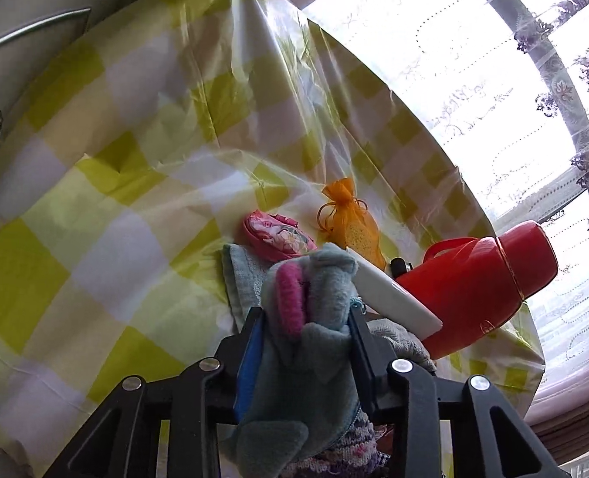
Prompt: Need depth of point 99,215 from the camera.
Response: roughly 12.9 centimeters

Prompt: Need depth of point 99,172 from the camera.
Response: roughly 14.7 centimeters

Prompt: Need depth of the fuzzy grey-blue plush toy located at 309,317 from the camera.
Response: roughly 11.0 centimeters

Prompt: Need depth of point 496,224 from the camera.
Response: roughly 55.7 centimeters

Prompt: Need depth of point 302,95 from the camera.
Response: roughly 31.0 centimeters

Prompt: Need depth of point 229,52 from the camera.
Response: roughly 18.1 centimeters

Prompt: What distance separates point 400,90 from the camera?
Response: roughly 46.3 centimeters

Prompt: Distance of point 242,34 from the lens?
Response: roughly 17.9 centimeters

